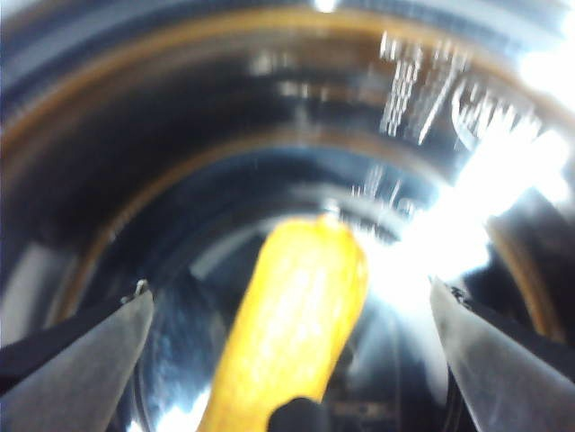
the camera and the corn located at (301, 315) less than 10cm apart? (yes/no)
No
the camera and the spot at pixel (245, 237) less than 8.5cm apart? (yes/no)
No
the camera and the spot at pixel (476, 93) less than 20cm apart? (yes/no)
Yes
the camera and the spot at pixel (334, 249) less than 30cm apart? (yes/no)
Yes
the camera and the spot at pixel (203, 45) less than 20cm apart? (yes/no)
Yes
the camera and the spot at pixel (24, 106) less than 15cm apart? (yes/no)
Yes
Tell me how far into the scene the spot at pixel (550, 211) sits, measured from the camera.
13.1cm
